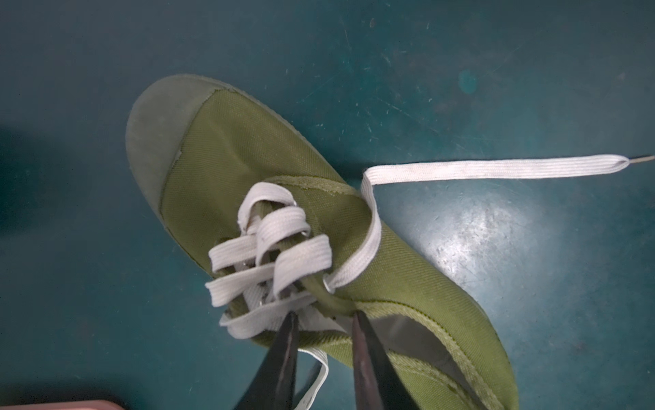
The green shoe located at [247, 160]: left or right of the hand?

left

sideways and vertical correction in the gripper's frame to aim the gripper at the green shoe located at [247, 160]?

46 millimeters left, then 45 millimeters up

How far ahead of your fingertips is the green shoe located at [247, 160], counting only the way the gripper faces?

roughly 70 millimeters

